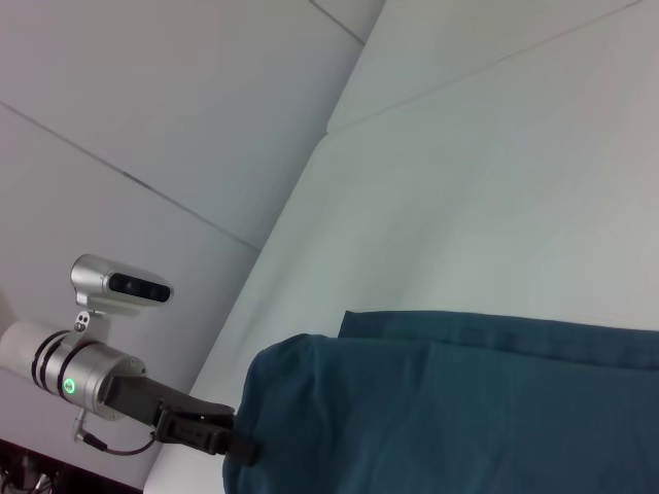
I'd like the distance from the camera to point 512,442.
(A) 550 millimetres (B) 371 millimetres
B
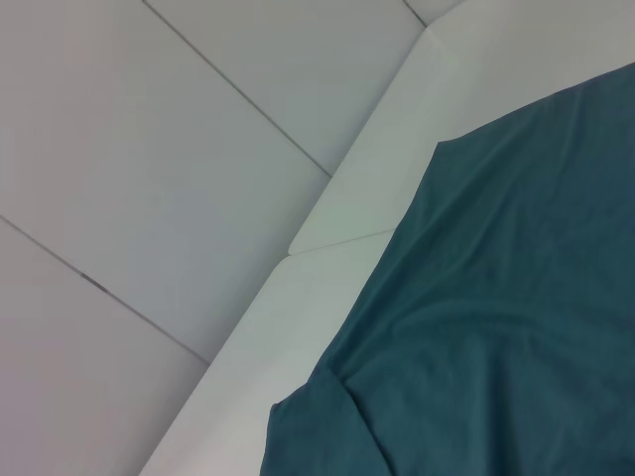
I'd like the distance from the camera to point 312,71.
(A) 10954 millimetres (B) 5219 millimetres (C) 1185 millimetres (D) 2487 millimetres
C
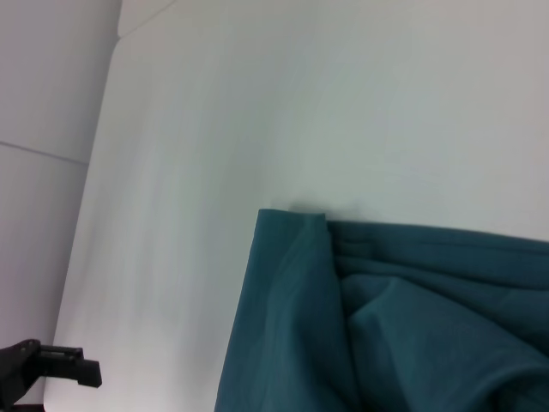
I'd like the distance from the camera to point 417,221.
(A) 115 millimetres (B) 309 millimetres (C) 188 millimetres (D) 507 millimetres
B
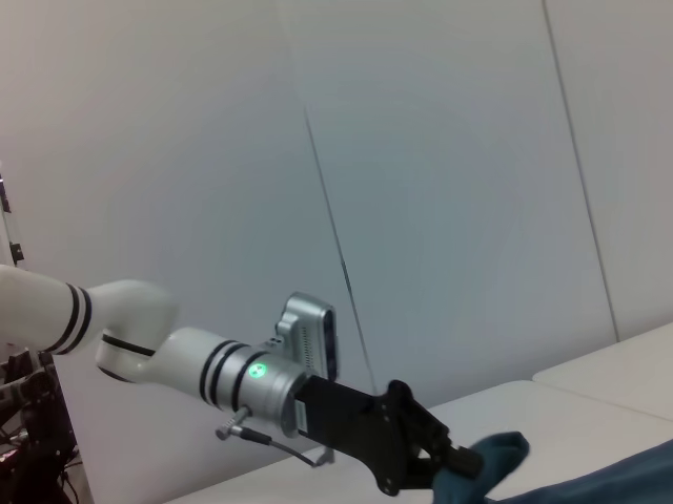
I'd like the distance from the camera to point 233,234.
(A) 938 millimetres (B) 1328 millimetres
A
